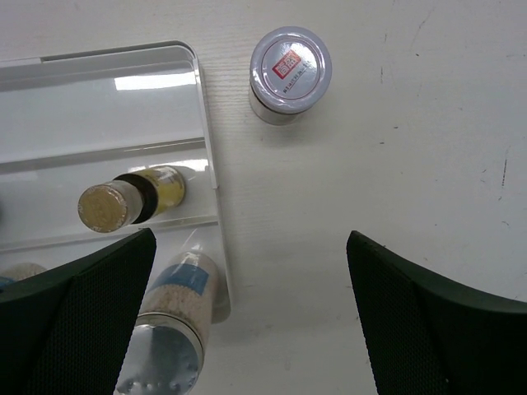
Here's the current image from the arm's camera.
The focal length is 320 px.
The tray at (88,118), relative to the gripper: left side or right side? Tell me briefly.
left
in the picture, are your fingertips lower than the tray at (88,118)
Yes.
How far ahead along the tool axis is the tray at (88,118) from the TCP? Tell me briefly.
182 mm more.
